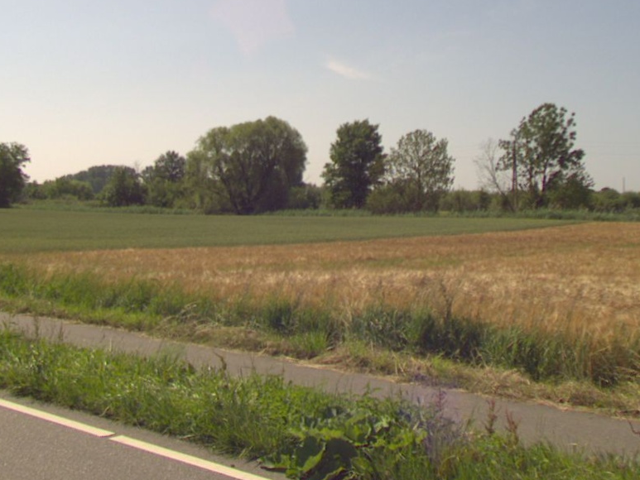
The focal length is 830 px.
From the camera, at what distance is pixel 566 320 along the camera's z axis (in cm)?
982

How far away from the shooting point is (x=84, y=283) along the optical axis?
14.1 metres

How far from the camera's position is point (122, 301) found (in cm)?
1298

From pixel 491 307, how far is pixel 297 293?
3.00 m

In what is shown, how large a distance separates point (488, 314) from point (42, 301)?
7.91m

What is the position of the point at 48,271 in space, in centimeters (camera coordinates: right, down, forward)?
(-548, 62, 1627)

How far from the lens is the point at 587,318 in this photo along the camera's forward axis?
10286 millimetres

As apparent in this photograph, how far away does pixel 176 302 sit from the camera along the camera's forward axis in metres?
12.3

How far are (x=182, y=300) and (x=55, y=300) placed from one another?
292 centimetres

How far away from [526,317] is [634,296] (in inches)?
131

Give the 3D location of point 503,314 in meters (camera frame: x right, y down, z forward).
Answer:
(2.11, 0.83, 10.00)

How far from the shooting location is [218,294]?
1233cm

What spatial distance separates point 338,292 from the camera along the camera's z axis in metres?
12.4

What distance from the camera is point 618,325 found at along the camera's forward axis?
952 centimetres

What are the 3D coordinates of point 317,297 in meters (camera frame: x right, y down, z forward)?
(-0.07, 0.76, 11.67)

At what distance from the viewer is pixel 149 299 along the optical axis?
12.9 metres
